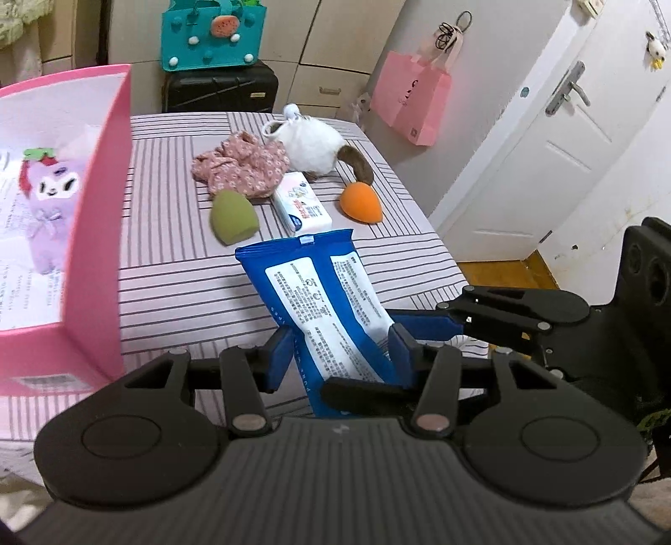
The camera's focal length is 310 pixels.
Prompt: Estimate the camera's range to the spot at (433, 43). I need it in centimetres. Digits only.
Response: 83.6

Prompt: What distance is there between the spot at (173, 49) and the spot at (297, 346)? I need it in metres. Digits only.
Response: 0.884

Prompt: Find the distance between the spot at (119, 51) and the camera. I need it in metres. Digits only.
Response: 0.640

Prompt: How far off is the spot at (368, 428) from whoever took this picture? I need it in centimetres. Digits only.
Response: 5.6

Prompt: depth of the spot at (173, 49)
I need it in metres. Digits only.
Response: 0.624

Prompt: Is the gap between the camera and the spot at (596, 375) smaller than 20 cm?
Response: Yep

